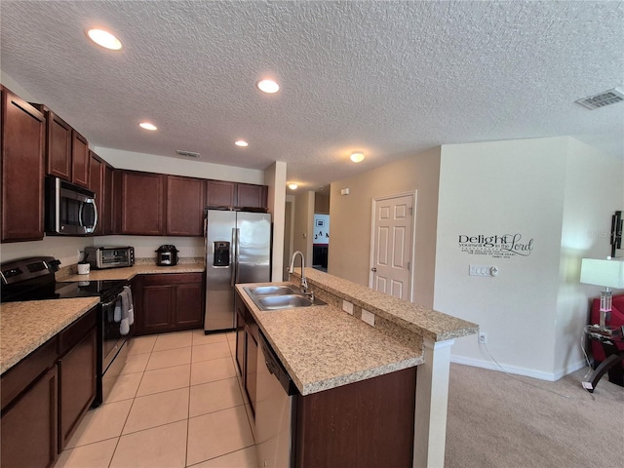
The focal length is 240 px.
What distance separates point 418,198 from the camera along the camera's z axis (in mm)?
3189

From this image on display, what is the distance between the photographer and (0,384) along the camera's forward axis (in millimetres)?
982

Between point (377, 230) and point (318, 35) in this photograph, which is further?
point (377, 230)

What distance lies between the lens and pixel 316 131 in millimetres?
2607

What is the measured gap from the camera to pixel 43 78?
1.77m

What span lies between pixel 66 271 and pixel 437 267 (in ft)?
13.9

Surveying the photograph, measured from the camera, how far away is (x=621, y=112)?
2037 millimetres

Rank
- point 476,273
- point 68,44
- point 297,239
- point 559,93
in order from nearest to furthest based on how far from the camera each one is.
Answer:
point 68,44
point 559,93
point 476,273
point 297,239

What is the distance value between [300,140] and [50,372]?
2.76 m

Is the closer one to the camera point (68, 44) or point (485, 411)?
point (68, 44)

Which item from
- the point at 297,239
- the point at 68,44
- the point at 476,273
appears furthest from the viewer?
the point at 297,239

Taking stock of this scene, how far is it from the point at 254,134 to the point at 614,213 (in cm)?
459

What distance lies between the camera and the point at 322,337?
4.30 ft

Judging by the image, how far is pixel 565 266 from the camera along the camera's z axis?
8.52 ft

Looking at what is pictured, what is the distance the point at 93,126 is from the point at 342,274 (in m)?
4.15

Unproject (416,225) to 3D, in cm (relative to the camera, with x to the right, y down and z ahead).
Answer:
(137, -11, 320)

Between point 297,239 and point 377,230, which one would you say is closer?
point 377,230

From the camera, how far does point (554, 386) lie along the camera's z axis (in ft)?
8.03

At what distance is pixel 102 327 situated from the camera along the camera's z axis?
1.97 meters

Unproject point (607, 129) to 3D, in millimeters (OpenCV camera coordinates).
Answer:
(2829, -1002, 2338)

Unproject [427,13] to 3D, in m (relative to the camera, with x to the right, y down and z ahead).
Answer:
(0.56, -1.06, 1.18)

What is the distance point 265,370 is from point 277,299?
31.5 inches

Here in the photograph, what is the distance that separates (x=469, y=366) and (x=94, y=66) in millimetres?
4348
